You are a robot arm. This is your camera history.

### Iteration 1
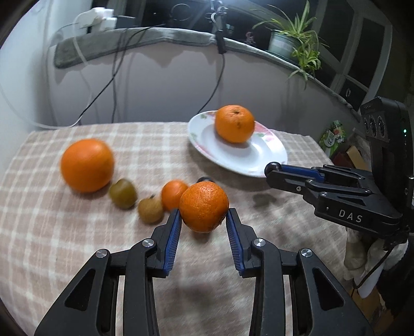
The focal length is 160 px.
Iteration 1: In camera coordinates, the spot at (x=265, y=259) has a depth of 0.064 meters.
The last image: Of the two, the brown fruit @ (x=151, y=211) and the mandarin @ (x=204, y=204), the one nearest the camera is the mandarin.

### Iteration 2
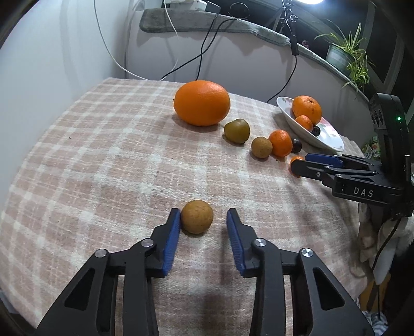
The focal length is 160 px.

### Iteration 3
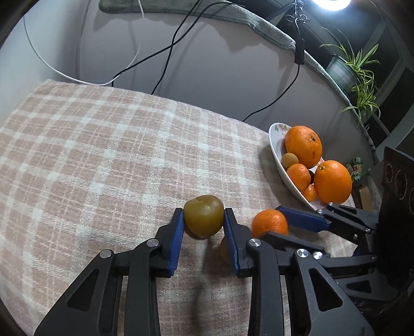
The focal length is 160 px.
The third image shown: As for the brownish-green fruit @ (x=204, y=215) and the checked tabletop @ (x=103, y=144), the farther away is the checked tabletop.
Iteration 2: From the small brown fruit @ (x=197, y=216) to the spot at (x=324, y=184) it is 0.129 meters.
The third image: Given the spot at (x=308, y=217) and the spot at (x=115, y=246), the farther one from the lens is the spot at (x=308, y=217).
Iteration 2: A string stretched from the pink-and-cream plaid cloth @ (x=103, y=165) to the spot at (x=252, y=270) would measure 0.155 meters.
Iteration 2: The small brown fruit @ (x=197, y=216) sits 0.108 meters from the camera.
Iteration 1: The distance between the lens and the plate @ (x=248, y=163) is 0.257 meters.
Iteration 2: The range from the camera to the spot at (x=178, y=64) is 0.393 meters.
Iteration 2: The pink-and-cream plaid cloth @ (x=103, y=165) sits 0.139 meters from the camera.
